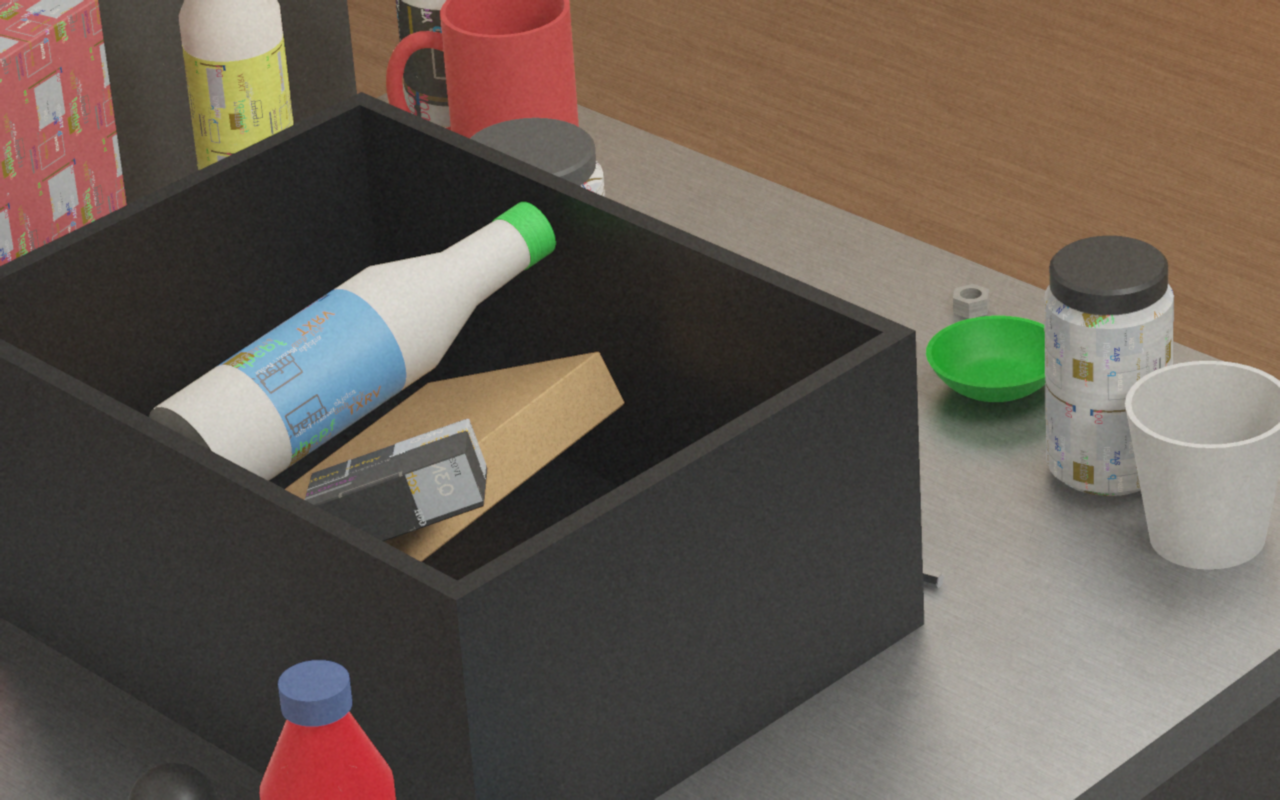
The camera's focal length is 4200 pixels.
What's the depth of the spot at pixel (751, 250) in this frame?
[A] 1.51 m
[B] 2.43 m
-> B
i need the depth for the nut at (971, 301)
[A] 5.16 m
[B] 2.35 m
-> B
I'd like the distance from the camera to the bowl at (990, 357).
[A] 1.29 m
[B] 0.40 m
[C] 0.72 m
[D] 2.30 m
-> D
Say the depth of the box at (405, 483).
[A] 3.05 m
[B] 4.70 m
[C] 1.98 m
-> C
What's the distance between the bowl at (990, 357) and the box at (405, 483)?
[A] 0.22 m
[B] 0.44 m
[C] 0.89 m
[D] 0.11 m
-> B
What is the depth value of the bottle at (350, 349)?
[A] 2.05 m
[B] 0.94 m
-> A
